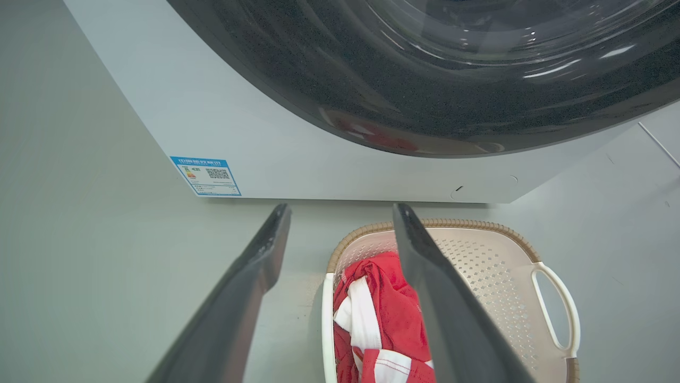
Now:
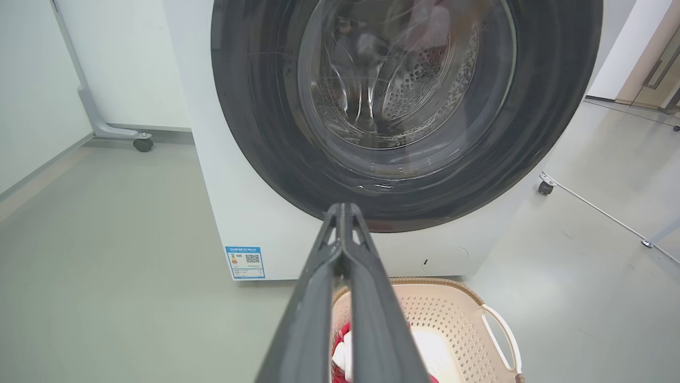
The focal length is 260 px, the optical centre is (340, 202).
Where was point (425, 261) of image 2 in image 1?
[457, 188]
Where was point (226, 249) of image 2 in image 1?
[173, 159]
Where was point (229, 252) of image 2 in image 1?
[179, 164]
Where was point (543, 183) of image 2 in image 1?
hidden
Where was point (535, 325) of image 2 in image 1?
[561, 265]
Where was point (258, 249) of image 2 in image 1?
[223, 162]
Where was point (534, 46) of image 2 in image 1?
out of view
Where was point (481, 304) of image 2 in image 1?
[536, 261]
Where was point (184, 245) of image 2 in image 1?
[125, 143]
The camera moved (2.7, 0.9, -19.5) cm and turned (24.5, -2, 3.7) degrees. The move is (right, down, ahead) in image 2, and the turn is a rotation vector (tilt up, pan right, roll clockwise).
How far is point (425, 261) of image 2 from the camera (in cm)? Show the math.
Same point in image 1: (457, 188)
Lens distortion: small
With the camera's turn undone = (457, 188) rotated by (-24.5, 2, -3.7) degrees = (479, 296)
Parallax in x = 479 − 425 = 54 px
Pixels from centre = 479 − 340 = 139 px
Depth = (focal length × move right − pixels from centre × move ahead) / parallax = (260 × 2.7 − 139 × (-19.5)) / 54 = (702 − (-2710.5)) / 54 = 3412.5 / 54 = 63.2 cm
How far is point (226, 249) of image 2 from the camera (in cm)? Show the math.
Same point in image 1: (173, 159)
Lens distortion: small
With the camera's turn undone = (173, 159) rotated by (-24.5, 2, -3.7) degrees = (182, 283)
Parallax in x = 182 − 226 = -44 px
Pixels from centre = 182 − 340 = -158 px
Depth = (focal length × move right − pixels from centre × move ahead) / parallax = (260 × 2.7 − (-158) × (-19.5)) / (-44) = (702 − 3081) / (-44) = -2379 / (-44) = 54.1 cm
